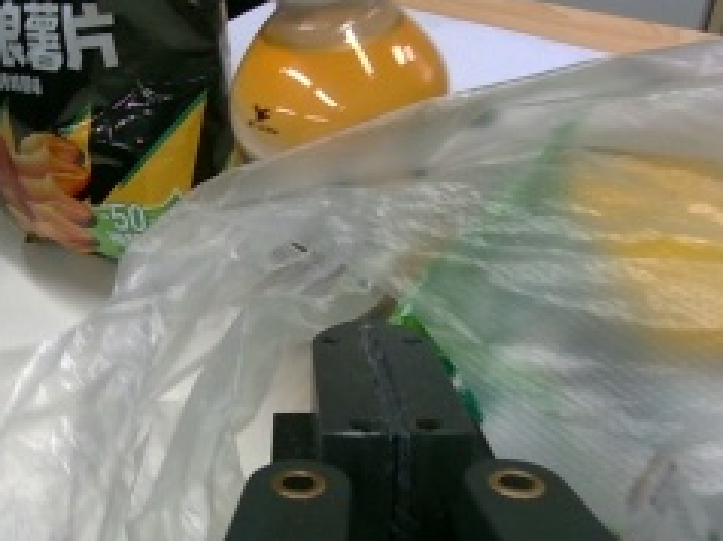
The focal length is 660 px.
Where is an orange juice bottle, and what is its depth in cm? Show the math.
Location: (344, 62)
Opposite edges: (239, 73), (402, 15)
Span in the image = sqrt((402 - 239)^2 + (73 - 15)^2) = 173 px
Physical span: about 4.4 cm
Depth = focal length * physical span / span in the image = 660 * 4.4 / 173 = 16.8 cm
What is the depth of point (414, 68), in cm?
16.5
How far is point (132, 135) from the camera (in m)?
0.256
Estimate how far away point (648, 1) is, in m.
1.314
